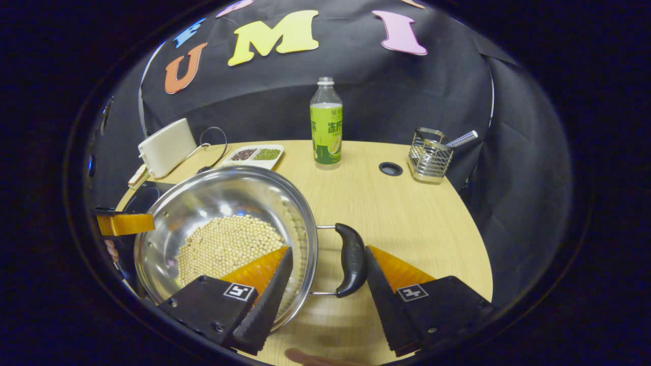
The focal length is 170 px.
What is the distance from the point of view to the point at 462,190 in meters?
0.663

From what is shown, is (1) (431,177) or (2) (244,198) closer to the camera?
(2) (244,198)

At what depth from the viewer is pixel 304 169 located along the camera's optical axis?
35.3 cm

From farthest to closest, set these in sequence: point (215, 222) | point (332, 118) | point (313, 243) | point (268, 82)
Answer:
1. point (268, 82)
2. point (332, 118)
3. point (215, 222)
4. point (313, 243)

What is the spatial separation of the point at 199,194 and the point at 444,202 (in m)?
0.440

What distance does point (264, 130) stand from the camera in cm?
56.6

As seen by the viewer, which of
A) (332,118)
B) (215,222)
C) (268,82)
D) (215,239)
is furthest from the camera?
(268,82)

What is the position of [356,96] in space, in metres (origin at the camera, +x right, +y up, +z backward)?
(0.102, 0.354, -0.468)

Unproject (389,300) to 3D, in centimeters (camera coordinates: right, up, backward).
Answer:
(3.6, -7.3, -6.5)

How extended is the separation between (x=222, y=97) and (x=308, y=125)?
395 millimetres

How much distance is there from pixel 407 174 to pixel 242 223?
1.120 feet

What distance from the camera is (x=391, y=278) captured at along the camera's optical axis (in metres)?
0.085

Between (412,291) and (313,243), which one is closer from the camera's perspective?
(412,291)

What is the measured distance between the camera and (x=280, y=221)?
0.667ft

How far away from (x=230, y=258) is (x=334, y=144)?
0.289 meters

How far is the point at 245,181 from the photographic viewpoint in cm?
21.4

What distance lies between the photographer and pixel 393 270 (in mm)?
97

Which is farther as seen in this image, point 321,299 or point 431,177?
point 431,177

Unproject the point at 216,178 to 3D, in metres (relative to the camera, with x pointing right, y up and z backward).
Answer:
(-0.172, 0.016, -0.213)

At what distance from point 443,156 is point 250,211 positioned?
14.56 inches

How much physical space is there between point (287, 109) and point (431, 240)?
23.47 inches

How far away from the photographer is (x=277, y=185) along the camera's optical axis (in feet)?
0.635

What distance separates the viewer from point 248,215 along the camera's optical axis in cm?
22.8
